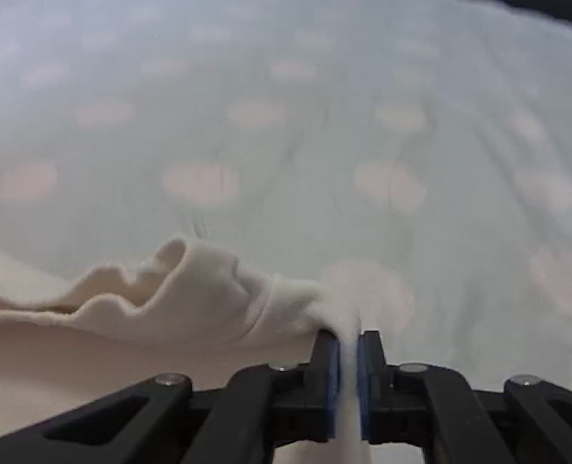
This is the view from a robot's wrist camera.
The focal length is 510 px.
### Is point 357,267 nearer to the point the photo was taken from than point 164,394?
No.

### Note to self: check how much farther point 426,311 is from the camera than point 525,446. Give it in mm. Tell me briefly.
Behind point 525,446, at a greater camera distance, sits point 426,311, by 281 millimeters.

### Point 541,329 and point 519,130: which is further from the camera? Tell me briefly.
Of point 541,329 and point 519,130, the one sitting further away is point 519,130.

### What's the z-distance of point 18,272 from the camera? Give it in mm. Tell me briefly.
Along the camera's viewing axis, point 18,272 is 163 millimeters out.

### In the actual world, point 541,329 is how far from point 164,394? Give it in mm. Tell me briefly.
The distance separating point 541,329 and point 164,394 is roughly 332 millimeters.

